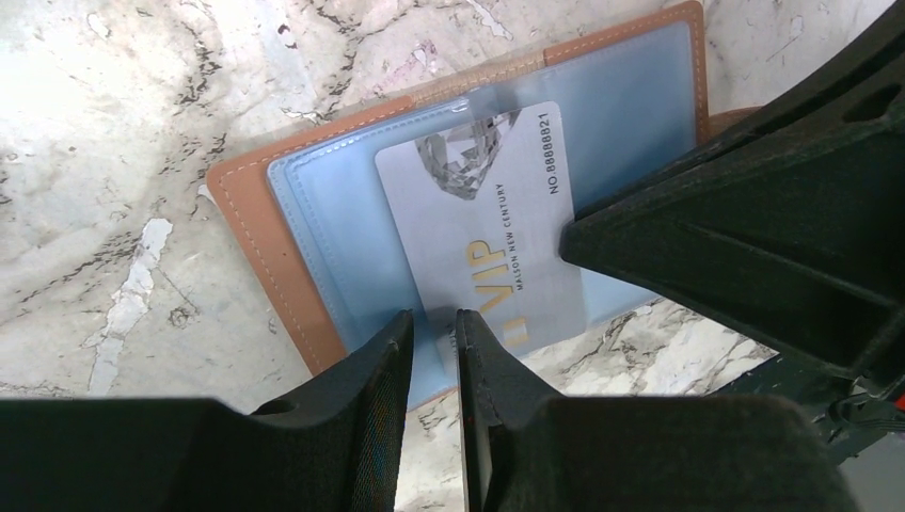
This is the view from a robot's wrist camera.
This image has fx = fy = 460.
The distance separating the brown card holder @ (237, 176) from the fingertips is 7.1 cm.
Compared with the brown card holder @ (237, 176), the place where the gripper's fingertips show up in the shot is lower.
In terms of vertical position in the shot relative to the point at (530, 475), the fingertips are further up.
